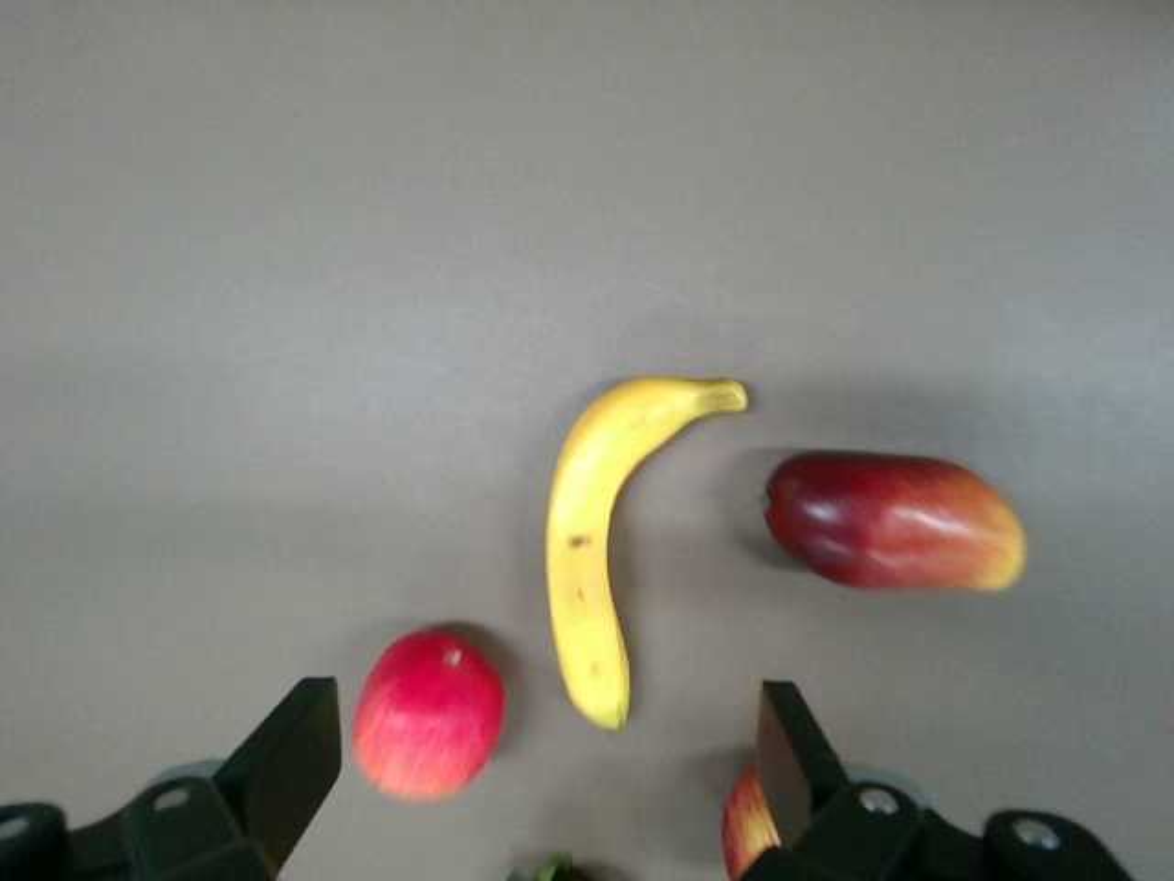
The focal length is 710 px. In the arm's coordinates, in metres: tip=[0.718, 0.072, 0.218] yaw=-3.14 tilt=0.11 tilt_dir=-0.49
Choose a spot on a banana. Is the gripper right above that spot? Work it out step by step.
Banana: at (598, 551)
Where the gripper would land: (610, 557)
Error right in the image ~ -0.005 m
Error up in the image ~ 0.004 m
Image right, in the arm's axes = (cos(yaw), sin(yaw)) = (cos(-3.14), sin(-3.14)) = (-1.000, -0.002)
Image up, in the arm's axes = (-sin(yaw), cos(yaw)) = (0.002, -1.000)
Move = error right * image right + error up * image up = -0.005 * (-1.000, -0.002) + 0.004 * (0.002, -1.000) = (0.005, -0.004) m
Goal = tip + move = (0.718, 0.072) + (0.005, -0.004) = (0.723, 0.068) m
Distance to move = sqrt(0.005**2 + (-0.004)**2) = 0.006 m
Lined up (within 0.02 m)? 0.006 < 0.02, so yes
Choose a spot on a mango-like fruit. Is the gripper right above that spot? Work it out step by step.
Mango-like fruit: at (892, 520)
Where the gripper would land: (610, 557)
Error right in the image ~ 0.129 m
Error up in the image ~ 0.023 m
Image right, in the arm's axes = (cos(yaw), sin(yaw)) = (cos(-3.14), sin(-3.14)) = (-1.000, -0.002)
Image up, in the arm's axes = (-sin(yaw), cos(yaw)) = (0.002, -1.000)
Move = error right * image right + error up * image up = 0.129 * (-1.000, -0.002) + 0.023 * (0.002, -1.000) = (-0.129, -0.023) m
Goal = tip + move = (0.718, 0.072) + (-0.129, -0.023) = (0.589, 0.049) m
Distance to move = sqrt((-0.129)**2 + (-0.023)**2) = 0.131 m
Lined up (within 0.02 m)? 0.131 >= 0.02, so no
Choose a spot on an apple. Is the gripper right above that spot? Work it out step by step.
Apple: at (740, 830)
Where the gripper would land: (610, 557)
Error right in the image ~ 0.063 m
Error up in the image ~ -0.134 m
Image right, in the arm's axes = (cos(yaw), sin(yaw)) = (cos(-3.14), sin(-3.14)) = (-1.000, -0.002)
Image up, in the arm's axes = (-sin(yaw), cos(yaw)) = (0.002, -1.000)
Move = error right * image right + error up * image up = 0.063 * (-1.000, -0.002) + (-0.134) * (0.002, -1.000) = (-0.063, 0.134) m
Goal = tip + move = (0.718, 0.072) + (-0.063, 0.134) = (0.655, 0.206) m
Distance to move = sqrt((-0.063)**2 + 0.134**2) = 0.148 m
Lined up (within 0.02 m)? 0.148 >= 0.02, so no
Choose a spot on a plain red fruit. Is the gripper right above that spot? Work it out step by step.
Plain red fruit: at (426, 714)
Where the gripper would land: (610, 557)
Error right in the image ~ -0.087 m
Error up in the image ~ -0.070 m
Image right, in the arm's axes = (cos(yaw), sin(yaw)) = (cos(-3.14), sin(-3.14)) = (-1.000, -0.002)
Image up, in the arm's axes = (-sin(yaw), cos(yaw)) = (0.002, -1.000)
Move = error right * image right + error up * image up = -0.087 * (-1.000, -0.002) + (-0.070) * (0.002, -1.000) = (0.087, 0.070) m
Goal = tip + move = (0.718, 0.072) + (0.087, 0.070) = (0.805, 0.142) m
Distance to move = sqrt(0.087**2 + 0.070**2) = 0.112 m
Lined up (within 0.02 m)? 0.112 >= 0.02, so no
